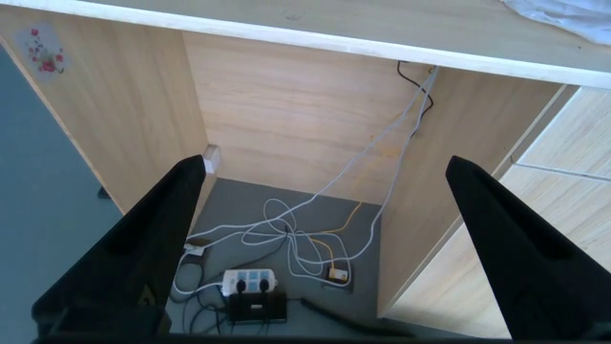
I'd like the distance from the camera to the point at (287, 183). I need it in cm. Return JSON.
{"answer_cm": 134.2}
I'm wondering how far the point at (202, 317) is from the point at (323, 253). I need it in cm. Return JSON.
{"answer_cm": 47.1}
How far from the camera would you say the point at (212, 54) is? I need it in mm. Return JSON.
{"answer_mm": 939}
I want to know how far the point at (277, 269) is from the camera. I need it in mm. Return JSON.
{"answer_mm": 1175}
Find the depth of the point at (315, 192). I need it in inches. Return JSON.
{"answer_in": 53.5}
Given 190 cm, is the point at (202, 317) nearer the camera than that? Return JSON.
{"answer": true}
